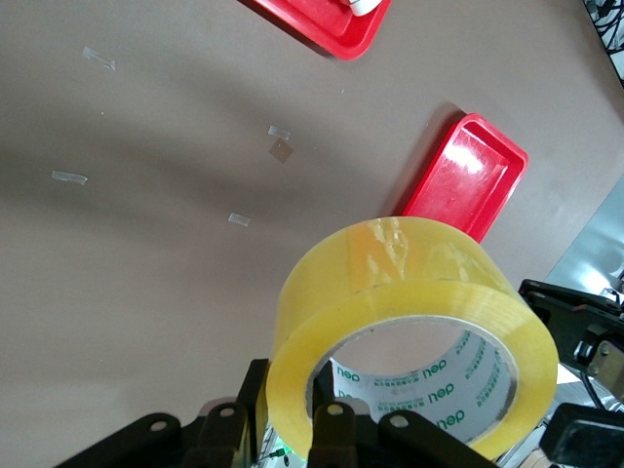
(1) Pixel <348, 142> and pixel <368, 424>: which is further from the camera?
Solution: pixel <348, 142>
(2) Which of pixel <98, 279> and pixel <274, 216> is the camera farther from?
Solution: pixel <274, 216>
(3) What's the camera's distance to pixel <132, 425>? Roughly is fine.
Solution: 11cm
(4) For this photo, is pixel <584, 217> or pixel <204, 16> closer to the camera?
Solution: pixel <204, 16>
